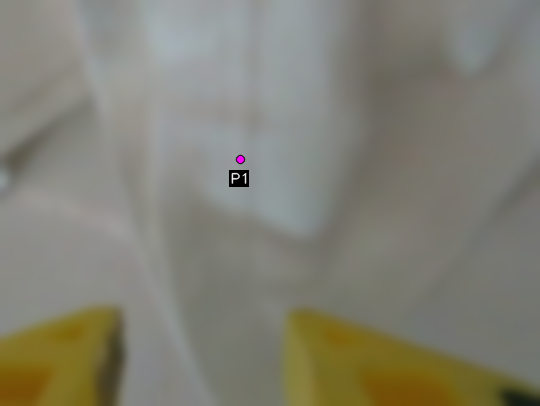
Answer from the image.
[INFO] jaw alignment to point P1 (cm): 0.9 right; 0.8 up
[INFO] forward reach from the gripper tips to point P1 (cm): 5.0
